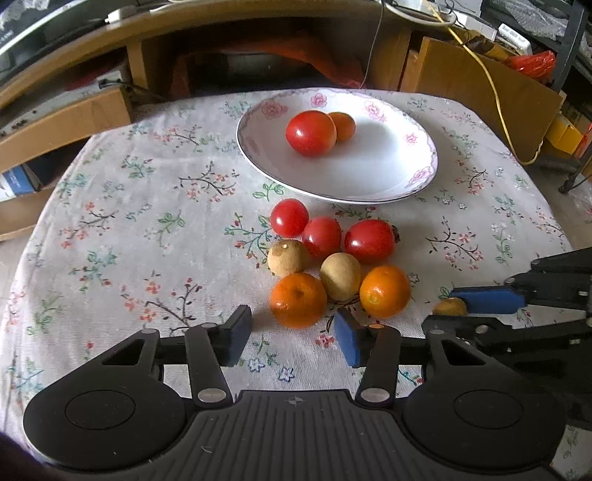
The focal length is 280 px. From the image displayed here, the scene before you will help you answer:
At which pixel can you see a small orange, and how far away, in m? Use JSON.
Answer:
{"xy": [343, 125], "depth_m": 0.242}

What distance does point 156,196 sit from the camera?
8.49 inches

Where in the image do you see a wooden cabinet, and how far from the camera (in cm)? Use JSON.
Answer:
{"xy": [258, 33], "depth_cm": 34.7}

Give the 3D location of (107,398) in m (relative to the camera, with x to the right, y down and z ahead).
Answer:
(-0.047, 0.037, 0.050)

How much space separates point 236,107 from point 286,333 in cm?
28.1

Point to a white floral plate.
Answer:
(333, 195)

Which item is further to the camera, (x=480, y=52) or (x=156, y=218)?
(x=480, y=52)

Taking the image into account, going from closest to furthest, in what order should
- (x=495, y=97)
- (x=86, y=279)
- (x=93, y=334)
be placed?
(x=93, y=334), (x=86, y=279), (x=495, y=97)

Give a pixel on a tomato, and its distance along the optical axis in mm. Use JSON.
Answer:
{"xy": [310, 132], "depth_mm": 217}

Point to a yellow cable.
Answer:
(494,89)

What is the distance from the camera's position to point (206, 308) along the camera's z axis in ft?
0.547

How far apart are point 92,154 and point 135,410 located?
1.065ft

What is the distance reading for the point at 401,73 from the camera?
1.329 feet

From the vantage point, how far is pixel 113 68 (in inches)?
10.42

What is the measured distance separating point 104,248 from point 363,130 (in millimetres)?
273

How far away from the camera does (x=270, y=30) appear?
1.156 ft

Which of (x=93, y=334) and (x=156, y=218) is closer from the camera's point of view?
(x=93, y=334)

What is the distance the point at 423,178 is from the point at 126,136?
1.070ft

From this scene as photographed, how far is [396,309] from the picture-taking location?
6.07 inches

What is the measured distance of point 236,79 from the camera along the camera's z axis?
0.383 metres

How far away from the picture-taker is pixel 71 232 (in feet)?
0.605

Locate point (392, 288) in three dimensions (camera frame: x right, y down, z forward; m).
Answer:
(0.056, 0.022, 0.152)
